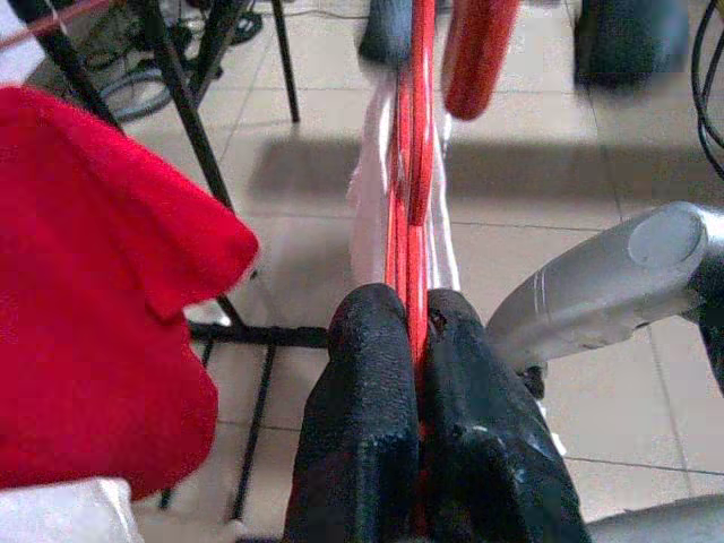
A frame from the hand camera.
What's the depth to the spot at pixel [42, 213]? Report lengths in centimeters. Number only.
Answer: 34.5
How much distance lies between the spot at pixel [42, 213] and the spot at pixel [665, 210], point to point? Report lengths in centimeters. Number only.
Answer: 48.6
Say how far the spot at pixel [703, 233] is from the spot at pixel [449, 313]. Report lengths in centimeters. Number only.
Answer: 34.9
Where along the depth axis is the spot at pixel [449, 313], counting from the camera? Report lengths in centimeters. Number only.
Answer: 8.1
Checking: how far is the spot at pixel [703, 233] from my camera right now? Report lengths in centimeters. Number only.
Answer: 33.5
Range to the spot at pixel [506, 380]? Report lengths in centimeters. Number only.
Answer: 6.7
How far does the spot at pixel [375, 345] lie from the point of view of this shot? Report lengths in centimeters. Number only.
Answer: 6.9
